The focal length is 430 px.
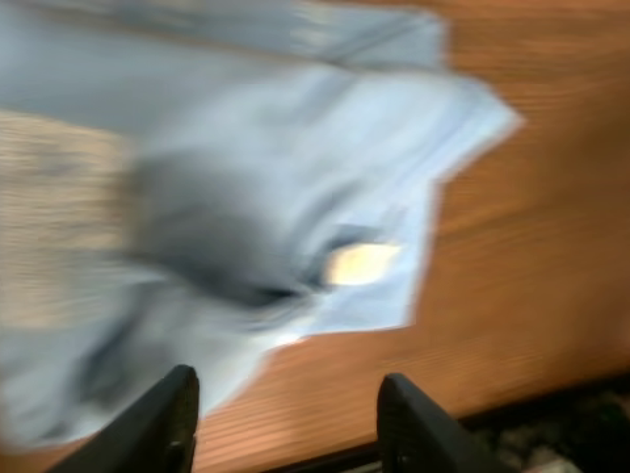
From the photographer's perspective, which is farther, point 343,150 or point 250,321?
point 250,321

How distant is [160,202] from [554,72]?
9.18 inches

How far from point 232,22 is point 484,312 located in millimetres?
263

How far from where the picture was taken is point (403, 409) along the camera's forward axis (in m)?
0.076

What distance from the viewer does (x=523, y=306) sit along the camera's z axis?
1.104ft

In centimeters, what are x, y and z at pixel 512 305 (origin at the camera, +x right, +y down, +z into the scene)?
(15.0, 5.3, 33.2)

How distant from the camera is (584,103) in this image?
26.8 cm

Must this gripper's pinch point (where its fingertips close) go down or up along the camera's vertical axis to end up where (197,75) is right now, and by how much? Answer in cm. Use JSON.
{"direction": "up", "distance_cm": 10.8}

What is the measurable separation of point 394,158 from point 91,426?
0.252m

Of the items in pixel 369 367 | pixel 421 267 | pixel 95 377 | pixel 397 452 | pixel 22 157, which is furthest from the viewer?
pixel 369 367

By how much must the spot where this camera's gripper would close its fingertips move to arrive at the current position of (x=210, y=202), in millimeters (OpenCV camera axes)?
(-49, -52, 128)

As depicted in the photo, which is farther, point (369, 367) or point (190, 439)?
point (369, 367)

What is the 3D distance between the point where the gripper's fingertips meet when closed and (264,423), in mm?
240

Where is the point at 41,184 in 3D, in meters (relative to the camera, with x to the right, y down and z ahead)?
(-0.129, -0.024, 0.193)

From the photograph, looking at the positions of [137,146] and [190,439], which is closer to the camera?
[190,439]

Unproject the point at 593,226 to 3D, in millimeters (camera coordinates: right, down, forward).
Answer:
(203, -7, 320)

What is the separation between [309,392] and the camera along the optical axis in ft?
1.013

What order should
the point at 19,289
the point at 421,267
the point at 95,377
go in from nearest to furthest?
the point at 19,289
the point at 95,377
the point at 421,267

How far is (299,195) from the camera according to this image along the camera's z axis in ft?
0.776

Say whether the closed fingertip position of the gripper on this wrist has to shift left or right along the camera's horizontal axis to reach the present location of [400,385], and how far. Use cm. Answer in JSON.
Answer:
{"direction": "right", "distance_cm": 2.3}

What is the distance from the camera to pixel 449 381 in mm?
352

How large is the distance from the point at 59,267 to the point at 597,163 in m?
0.337

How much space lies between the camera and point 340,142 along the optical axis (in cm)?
23.0

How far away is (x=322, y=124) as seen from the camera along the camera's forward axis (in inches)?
8.76

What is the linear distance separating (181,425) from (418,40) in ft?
0.684

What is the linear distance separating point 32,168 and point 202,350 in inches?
5.53

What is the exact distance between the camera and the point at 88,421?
0.262 m
